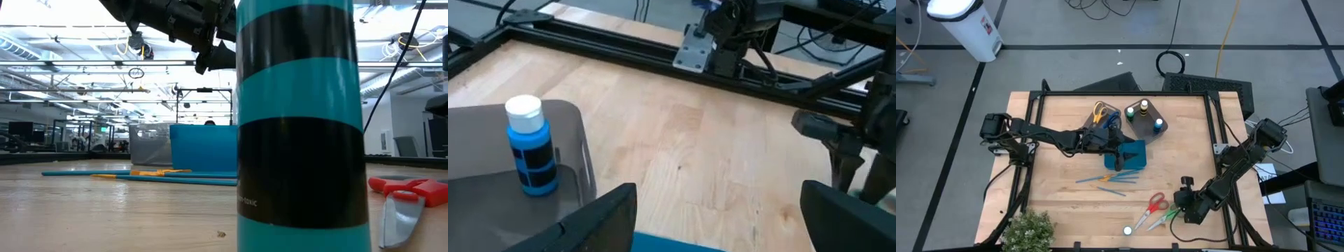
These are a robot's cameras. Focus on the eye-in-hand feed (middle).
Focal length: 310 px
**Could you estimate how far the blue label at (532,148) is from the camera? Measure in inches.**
around 10.6 in

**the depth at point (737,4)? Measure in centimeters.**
around 42.2 cm

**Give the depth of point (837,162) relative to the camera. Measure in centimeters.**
around 31.7 cm

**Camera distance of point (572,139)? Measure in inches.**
around 12.6 in

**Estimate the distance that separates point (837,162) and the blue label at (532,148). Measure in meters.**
around 0.297 m

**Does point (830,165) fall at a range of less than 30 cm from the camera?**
no

